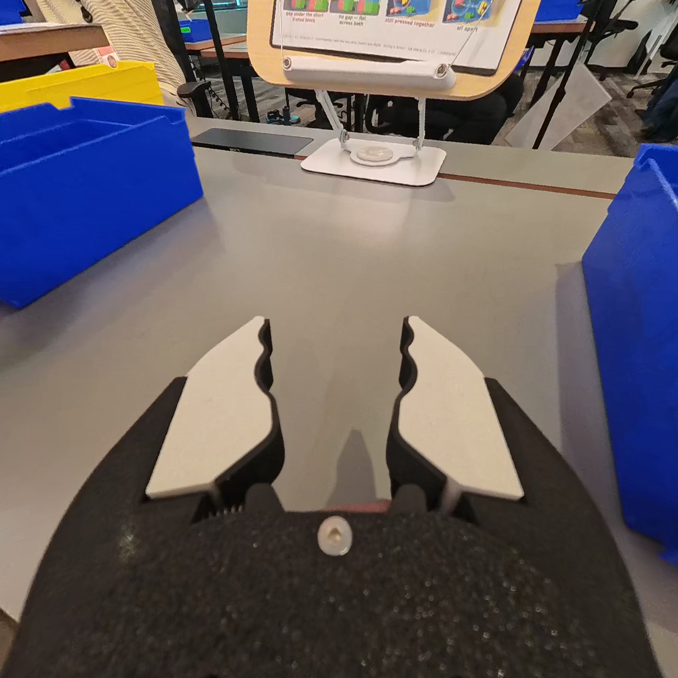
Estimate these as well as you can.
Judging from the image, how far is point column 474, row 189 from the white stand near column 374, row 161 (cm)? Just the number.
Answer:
16.8
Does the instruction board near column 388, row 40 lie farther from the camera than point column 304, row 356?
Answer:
Yes
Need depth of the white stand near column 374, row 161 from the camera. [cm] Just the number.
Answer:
47.4
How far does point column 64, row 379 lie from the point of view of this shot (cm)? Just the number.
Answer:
22.3
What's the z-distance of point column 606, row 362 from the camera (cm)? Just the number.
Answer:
20.9
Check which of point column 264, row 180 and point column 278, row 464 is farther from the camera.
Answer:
point column 264, row 180
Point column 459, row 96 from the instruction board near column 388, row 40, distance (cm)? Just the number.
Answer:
10.5
